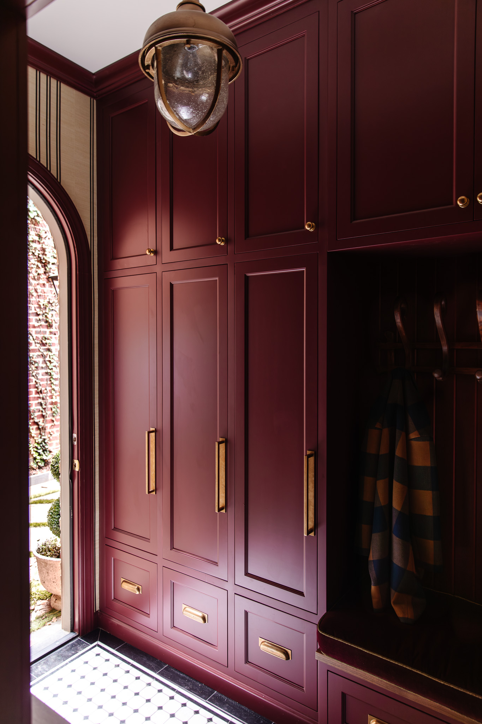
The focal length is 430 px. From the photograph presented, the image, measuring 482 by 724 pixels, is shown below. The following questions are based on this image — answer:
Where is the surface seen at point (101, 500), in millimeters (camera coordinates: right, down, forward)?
(-766, 763, 2346)

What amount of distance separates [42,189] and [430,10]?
5.87 ft

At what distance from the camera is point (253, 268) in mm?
1703

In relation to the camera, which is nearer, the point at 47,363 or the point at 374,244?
the point at 374,244

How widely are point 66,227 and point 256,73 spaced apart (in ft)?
3.95

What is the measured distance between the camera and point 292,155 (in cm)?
159

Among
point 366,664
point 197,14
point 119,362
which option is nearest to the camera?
point 197,14

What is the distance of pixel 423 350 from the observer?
5.61 feet

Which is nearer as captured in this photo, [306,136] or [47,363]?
[306,136]

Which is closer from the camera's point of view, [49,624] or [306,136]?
[306,136]

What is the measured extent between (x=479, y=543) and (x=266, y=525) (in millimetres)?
784

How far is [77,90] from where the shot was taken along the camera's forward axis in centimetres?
223

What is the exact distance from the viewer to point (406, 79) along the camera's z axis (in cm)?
134

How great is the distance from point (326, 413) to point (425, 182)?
31.8 inches

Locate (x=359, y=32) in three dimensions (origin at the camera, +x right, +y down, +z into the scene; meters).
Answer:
(0.40, -1.10, 1.42)

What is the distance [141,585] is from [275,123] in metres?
2.19

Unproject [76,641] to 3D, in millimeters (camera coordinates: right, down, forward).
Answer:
(-853, 1448, 2213)

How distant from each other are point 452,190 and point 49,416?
14.7 ft

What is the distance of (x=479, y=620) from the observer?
146 cm

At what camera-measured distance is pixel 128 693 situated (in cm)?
186

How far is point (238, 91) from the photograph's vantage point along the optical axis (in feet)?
5.63

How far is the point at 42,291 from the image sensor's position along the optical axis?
4531 mm

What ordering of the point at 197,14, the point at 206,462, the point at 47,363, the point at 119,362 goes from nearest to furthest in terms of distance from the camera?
the point at 197,14 < the point at 206,462 < the point at 119,362 < the point at 47,363
